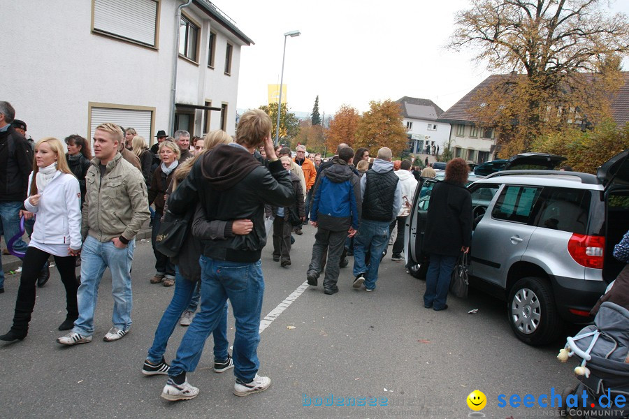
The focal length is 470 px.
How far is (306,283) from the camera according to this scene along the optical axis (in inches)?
277

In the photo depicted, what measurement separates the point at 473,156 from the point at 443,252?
53985 mm

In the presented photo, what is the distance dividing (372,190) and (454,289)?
1.77 meters

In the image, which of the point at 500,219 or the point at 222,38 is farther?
the point at 222,38

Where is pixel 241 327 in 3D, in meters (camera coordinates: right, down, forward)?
(-0.52, 0.85, 3.40)

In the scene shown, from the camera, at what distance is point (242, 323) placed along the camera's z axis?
134 inches

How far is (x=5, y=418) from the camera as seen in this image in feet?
10.1

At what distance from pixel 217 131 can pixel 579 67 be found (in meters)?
25.7

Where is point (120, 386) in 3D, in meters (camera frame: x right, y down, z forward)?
(-1.47, 1.34, 3.58)

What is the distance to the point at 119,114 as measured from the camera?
44.7 ft

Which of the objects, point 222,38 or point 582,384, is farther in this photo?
point 222,38

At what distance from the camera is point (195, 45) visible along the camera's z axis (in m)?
18.7

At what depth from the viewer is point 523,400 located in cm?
386

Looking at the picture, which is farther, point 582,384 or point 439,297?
point 439,297

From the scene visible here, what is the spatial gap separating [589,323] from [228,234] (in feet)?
12.0

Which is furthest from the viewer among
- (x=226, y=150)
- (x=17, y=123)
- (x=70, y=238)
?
(x=17, y=123)

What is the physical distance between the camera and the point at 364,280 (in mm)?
6828

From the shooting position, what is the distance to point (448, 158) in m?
56.3

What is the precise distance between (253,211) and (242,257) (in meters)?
0.32

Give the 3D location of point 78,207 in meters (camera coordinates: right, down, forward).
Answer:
(-2.13, -0.02, 4.28)

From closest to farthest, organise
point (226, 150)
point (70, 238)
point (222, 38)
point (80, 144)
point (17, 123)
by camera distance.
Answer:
point (226, 150)
point (70, 238)
point (80, 144)
point (17, 123)
point (222, 38)

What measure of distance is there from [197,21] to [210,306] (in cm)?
1721

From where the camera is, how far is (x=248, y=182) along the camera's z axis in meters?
3.15
